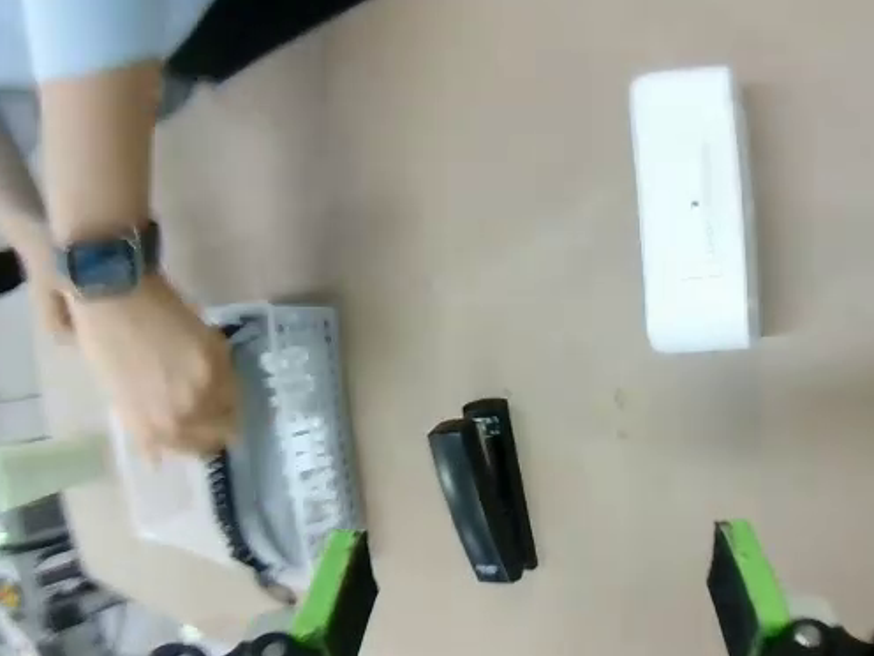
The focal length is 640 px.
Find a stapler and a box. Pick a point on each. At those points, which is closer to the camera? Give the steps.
Stapler: at (485, 491), depth ~ 38.7 cm
Box: at (696, 235), depth ~ 27.5 cm
Compare the depths: 27.5 < 38.7
Closer: box
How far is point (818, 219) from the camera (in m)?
0.310
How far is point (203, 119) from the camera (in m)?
0.561
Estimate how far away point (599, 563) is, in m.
0.396
